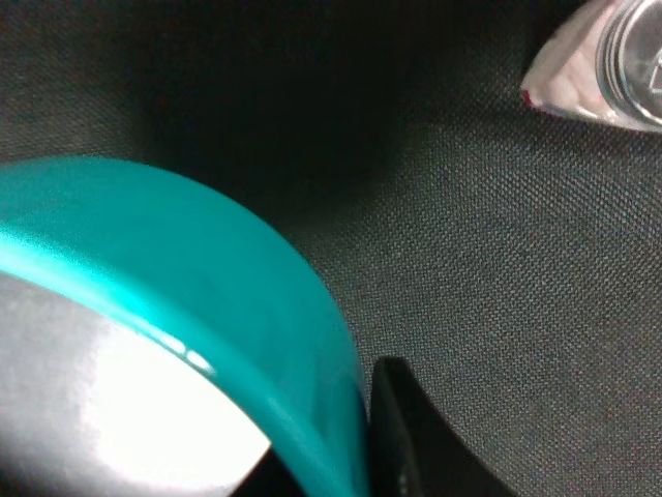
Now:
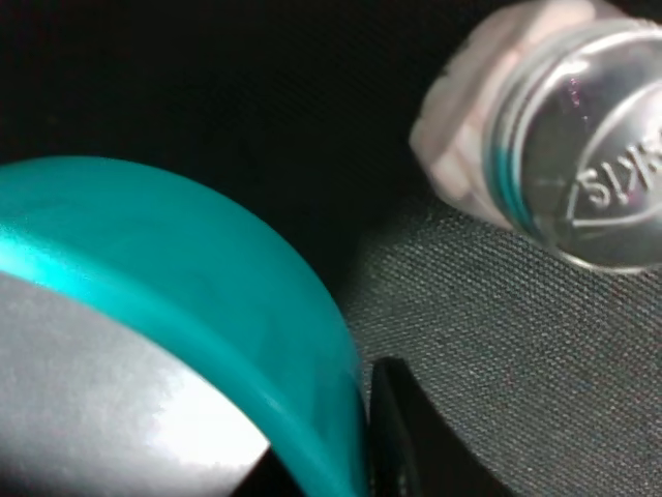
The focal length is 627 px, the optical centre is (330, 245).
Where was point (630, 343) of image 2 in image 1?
out of view
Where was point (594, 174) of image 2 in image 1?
out of view
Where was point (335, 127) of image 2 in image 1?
[464, 73]
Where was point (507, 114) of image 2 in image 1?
[617, 27]
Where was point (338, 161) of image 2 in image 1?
[463, 99]
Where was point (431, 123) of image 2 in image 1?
[547, 64]
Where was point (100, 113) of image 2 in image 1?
[294, 46]
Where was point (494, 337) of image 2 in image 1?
[565, 255]
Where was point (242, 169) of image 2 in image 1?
[390, 99]
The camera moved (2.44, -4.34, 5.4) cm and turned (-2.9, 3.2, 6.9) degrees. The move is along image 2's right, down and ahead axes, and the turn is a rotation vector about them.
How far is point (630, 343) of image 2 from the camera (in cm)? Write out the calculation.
Same point in image 1: out of view, so can't triangulate
Depth by eye: about 18.1 cm
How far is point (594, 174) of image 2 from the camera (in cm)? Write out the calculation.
Same point in image 1: out of view, so can't triangulate
Depth by eye: about 7.8 cm
